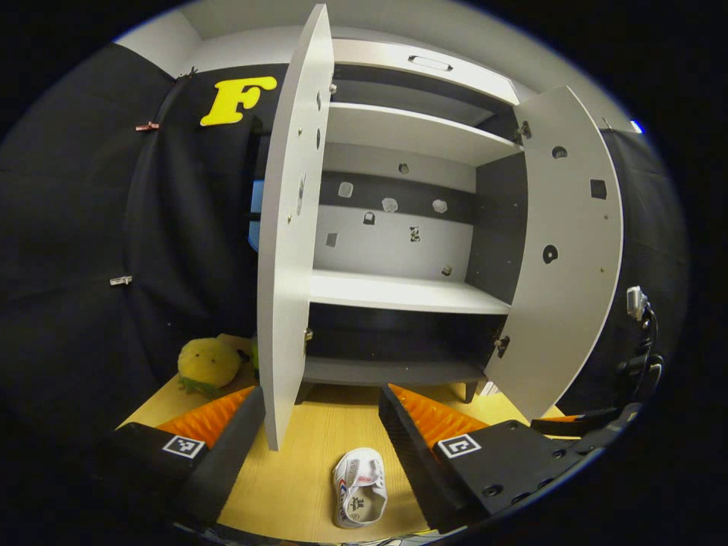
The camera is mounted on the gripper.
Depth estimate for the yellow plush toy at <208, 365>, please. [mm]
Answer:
441
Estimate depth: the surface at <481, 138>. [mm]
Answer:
457
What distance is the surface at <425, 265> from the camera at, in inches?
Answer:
29.4
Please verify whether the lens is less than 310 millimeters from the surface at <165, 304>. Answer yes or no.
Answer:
no
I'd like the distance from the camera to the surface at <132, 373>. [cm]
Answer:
51.7
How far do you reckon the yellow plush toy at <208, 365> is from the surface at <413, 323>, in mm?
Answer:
603
